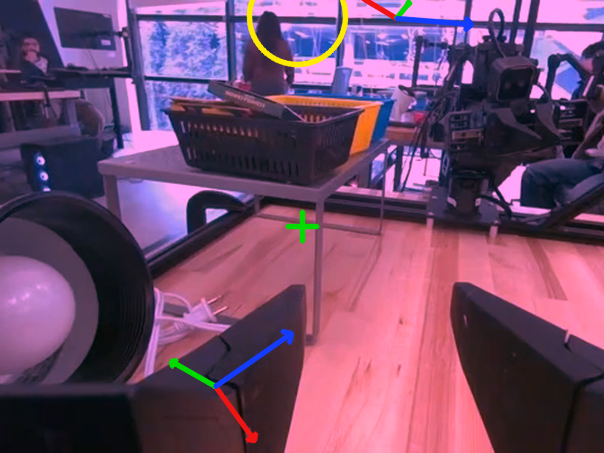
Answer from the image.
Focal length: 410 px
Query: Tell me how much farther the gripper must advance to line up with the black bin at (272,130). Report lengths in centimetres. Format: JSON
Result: {"value_cm": 23.5}
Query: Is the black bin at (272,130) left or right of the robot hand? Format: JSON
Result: {"value": "left"}
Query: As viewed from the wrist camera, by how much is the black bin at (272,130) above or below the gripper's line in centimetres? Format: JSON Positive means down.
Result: {"down_cm": -2.0}
